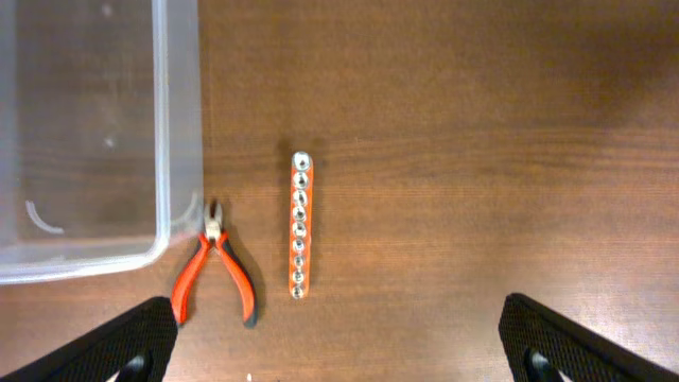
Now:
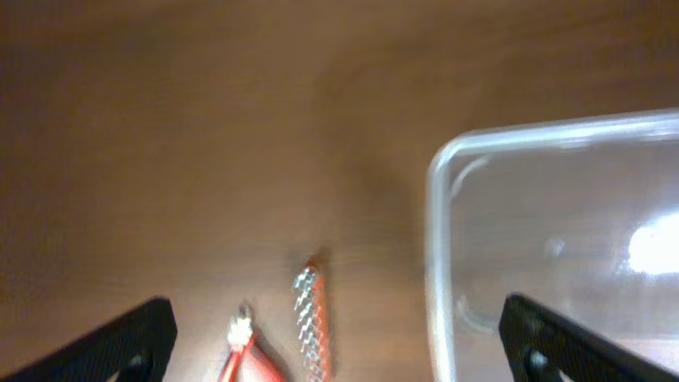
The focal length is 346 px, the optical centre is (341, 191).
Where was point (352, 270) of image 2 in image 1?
[346, 164]
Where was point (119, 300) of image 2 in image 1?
[52, 189]
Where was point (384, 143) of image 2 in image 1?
[390, 47]
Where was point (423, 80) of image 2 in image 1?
out of view
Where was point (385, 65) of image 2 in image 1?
out of view
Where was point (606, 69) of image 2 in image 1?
[566, 16]
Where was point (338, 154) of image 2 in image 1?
[347, 51]
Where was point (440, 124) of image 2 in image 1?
[441, 38]
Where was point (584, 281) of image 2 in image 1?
[550, 186]
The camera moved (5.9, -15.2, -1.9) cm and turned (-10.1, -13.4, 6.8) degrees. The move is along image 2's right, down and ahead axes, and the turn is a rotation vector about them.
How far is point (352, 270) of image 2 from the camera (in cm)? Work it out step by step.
Match in image 1: (346, 164)
Lens distortion: small
Without the rotation = (346, 164) rotated by (10.1, 13.4, -6.8) degrees = (423, 94)
Disparity in y = 94 - 270 = -176 px
Pixels from centre = 94 - 191 = -97 px
Depth = (focal length · move down - pixels from centre · move ahead) / disparity = (346 · (-15.2) - (-97) · (-1.9)) / (-176) = (-5259.2 - 184.3) / (-176) = -5443.5 / (-176) = 30.9 cm
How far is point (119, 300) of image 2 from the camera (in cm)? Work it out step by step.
Match in image 1: (52, 189)
Lens distortion: small
Without the rotation = (52, 189) rotated by (10.1, 13.4, -6.8) degrees = (165, 157)
Disparity in y = 157 - 300 = -143 px
Pixels from centre = 157 - 191 = -34 px
Depth = (focal length · move down - pixels from centre · move ahead) / disparity = (346 · (-15.2) - (-34) · (-1.9)) / (-143) = (-5259.2 - 64.6) / (-143) = -5323.8 / (-143) = 37.2 cm
